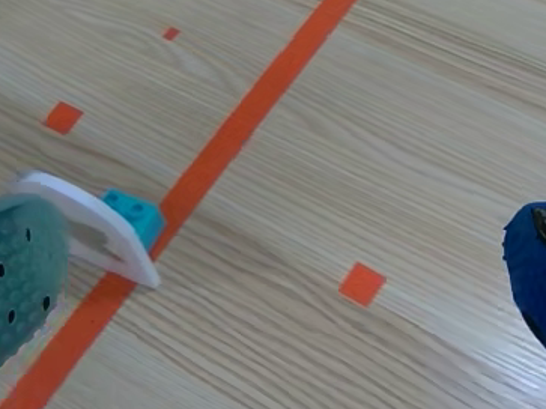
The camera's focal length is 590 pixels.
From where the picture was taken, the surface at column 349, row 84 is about 0.372 metres away.
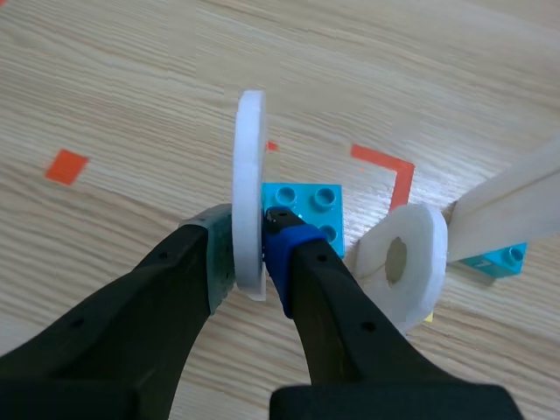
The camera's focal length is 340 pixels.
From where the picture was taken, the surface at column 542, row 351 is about 0.193 metres away.
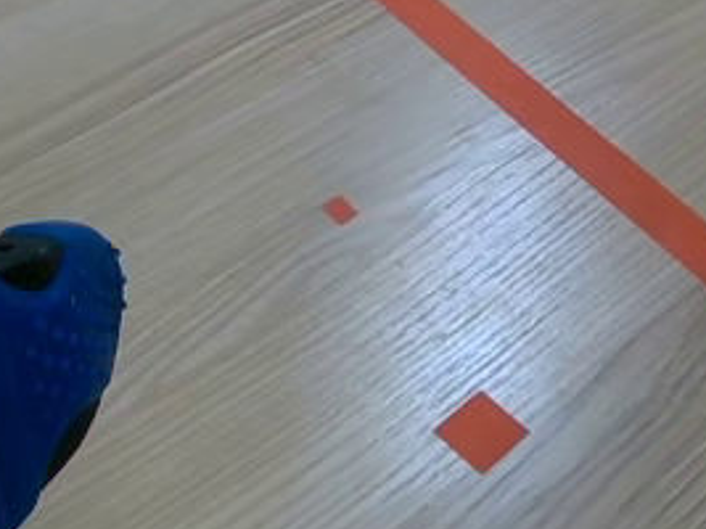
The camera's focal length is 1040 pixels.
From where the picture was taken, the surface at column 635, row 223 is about 0.341 metres away.
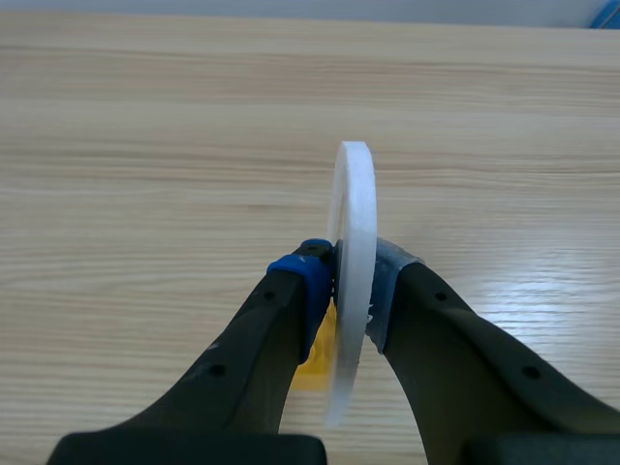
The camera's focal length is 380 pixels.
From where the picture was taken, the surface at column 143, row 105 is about 0.293 metres away.
